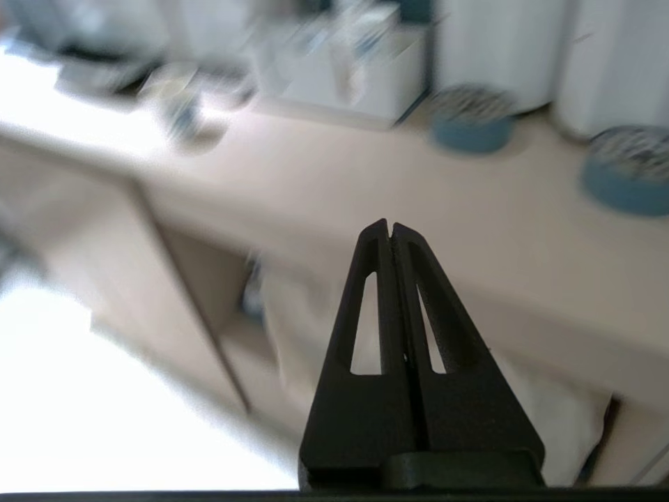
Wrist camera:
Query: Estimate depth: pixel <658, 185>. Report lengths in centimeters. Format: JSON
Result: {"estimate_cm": 47.2}
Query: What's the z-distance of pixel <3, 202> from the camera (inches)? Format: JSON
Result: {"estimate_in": 47.4}
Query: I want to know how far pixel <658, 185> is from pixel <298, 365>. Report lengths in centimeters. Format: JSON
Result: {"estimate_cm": 71.4}
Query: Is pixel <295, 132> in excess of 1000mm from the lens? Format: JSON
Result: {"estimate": false}
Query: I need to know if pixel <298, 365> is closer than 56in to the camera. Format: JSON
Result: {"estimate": true}
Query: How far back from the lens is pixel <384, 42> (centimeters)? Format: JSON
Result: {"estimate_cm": 63.2}
